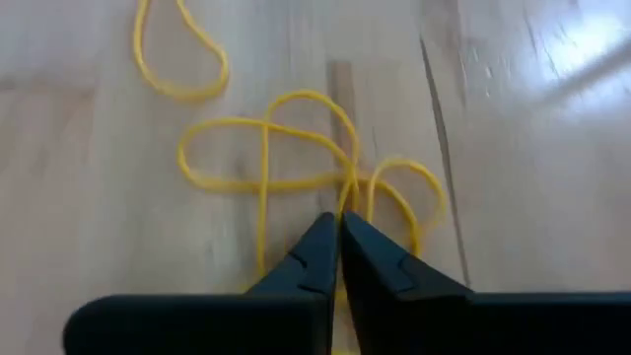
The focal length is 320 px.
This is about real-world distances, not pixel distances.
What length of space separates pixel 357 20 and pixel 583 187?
4.65 inches

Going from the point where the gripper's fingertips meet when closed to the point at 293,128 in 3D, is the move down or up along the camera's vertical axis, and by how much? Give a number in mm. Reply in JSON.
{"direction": "up", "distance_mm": 36}

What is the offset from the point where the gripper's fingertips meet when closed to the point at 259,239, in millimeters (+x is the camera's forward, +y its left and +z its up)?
(0, 29, -3)

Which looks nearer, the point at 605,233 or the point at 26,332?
the point at 26,332

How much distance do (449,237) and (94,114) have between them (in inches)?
5.40

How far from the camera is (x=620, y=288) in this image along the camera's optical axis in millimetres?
121

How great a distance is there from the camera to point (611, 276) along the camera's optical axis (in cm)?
12.2

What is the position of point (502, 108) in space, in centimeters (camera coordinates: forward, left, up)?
(13.6, -8.1, 2.9)

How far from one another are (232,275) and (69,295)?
5.0cm

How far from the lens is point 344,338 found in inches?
4.14

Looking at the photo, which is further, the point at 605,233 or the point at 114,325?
the point at 605,233

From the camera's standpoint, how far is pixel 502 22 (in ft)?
0.492

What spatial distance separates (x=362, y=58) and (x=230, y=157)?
68 millimetres

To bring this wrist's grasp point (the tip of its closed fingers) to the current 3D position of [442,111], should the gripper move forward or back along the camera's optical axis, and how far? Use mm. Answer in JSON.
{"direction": "forward", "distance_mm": 23}

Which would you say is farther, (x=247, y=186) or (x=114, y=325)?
(x=247, y=186)

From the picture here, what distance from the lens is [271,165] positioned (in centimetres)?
11.7

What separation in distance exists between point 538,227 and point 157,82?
158 mm

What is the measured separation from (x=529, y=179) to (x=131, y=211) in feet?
0.496

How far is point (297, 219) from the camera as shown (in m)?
0.113

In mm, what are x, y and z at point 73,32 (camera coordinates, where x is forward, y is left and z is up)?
(123, 93, 56)

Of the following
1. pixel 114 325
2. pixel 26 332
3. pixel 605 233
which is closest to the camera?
pixel 114 325

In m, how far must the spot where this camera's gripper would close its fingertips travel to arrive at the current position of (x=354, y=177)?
0.021

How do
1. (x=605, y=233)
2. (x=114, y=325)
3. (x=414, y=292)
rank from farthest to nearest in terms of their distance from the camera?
(x=605, y=233) → (x=414, y=292) → (x=114, y=325)

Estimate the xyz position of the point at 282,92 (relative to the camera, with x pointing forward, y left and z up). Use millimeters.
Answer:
(125, 12, 33)

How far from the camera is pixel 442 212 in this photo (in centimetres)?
12.0

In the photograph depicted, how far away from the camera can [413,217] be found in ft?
0.380

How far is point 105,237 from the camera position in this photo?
10.5cm
